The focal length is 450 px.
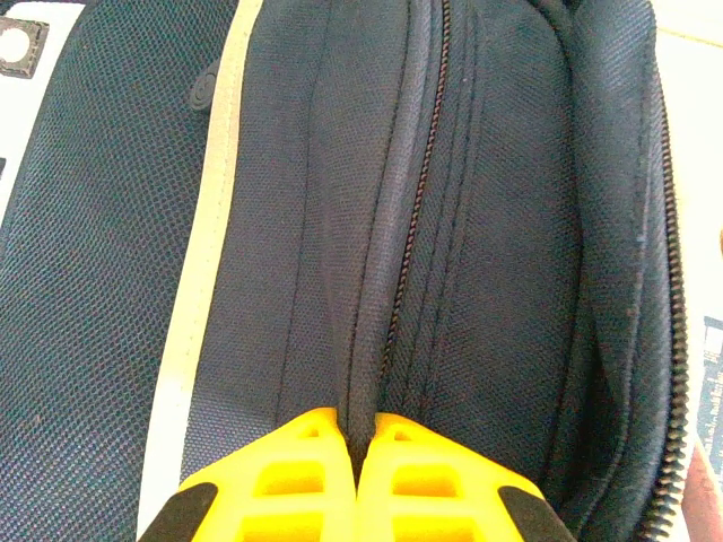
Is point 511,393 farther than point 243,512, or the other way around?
point 511,393

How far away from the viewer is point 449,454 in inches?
2.85

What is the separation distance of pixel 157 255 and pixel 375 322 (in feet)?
0.248

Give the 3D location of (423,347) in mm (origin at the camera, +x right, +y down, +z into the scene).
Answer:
(14, 15, 93)

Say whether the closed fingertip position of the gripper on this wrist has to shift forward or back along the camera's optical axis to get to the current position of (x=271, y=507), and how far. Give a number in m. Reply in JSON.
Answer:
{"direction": "back", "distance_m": 0.034}

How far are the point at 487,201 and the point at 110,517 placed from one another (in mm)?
122

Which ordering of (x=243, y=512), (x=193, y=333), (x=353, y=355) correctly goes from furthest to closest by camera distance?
(x=193, y=333) > (x=353, y=355) > (x=243, y=512)

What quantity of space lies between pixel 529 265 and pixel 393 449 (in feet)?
0.172

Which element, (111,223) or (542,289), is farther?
(111,223)

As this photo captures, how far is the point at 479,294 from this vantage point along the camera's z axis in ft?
0.322

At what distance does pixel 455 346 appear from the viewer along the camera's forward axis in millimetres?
97

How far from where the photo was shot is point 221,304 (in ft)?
0.378

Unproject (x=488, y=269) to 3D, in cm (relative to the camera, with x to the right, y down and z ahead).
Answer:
(3.0, -0.1, 9.9)

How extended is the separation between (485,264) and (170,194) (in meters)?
0.092

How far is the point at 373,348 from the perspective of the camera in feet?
0.270

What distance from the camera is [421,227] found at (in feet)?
0.306

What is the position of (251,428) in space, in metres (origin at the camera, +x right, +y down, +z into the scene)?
(-0.025, 0.038, 0.110)

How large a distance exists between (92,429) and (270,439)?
6.9 centimetres

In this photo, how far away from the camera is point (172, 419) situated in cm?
11.0

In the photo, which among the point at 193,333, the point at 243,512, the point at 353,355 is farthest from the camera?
the point at 193,333

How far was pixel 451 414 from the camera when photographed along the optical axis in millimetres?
97

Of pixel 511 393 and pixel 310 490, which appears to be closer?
pixel 310 490

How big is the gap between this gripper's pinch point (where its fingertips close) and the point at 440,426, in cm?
1.8

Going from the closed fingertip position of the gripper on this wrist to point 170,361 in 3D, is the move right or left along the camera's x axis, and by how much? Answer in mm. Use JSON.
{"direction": "left", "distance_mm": 48}

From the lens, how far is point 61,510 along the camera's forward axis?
0.372 feet

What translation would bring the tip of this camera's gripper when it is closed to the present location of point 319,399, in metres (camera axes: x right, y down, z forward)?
(-0.009, -0.004, 0.014)

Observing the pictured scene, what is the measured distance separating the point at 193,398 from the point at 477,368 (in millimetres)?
69
